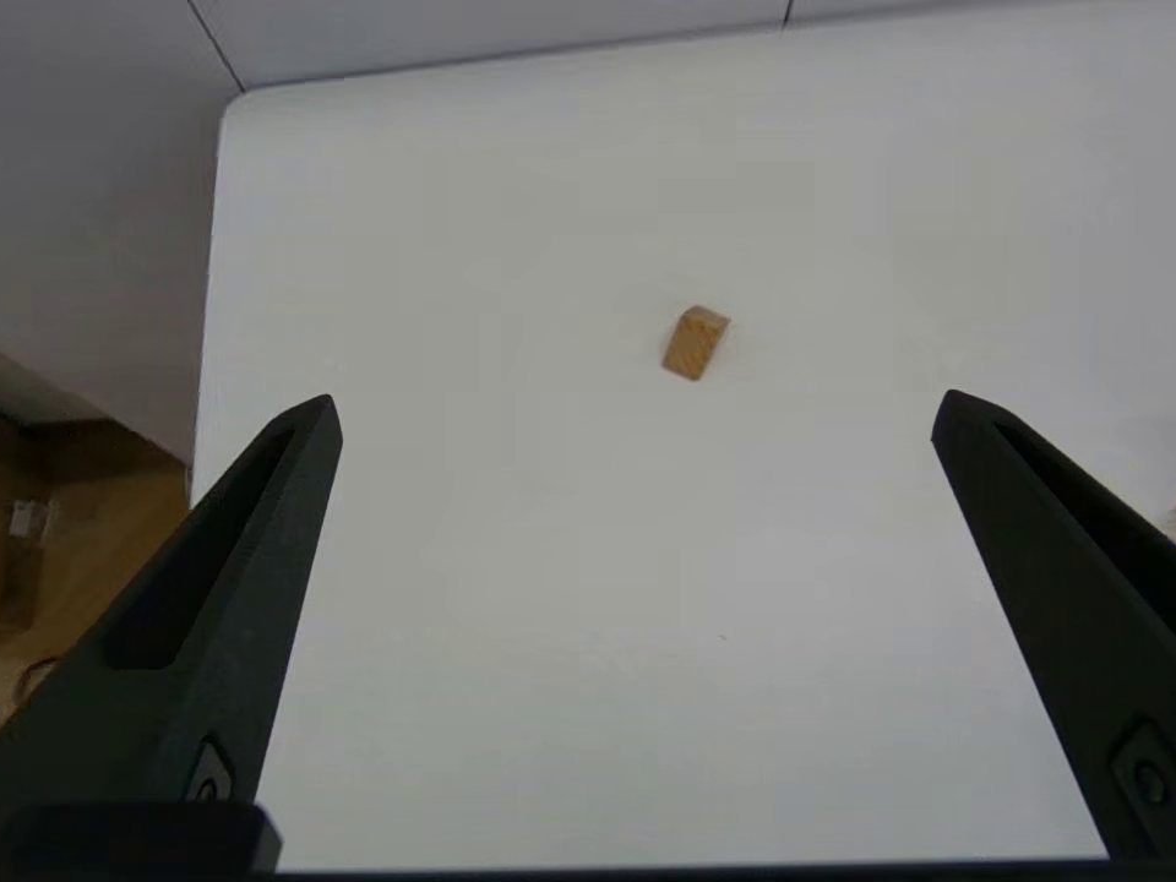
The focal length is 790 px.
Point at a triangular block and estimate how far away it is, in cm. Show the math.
Position in the image: (695, 343)
Opposite edges: (677, 374), (709, 310)
Apparent span = sqrt((709 - 677)^2 + (374 - 310)^2) = 72 px
Actual span ≈ 4.2 cm
Distance = focal length * actual span / apparent span = 790 * 4.2 / 72 = 46.1 cm
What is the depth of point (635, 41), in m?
0.569
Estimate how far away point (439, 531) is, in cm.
45.6
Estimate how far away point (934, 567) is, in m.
0.439
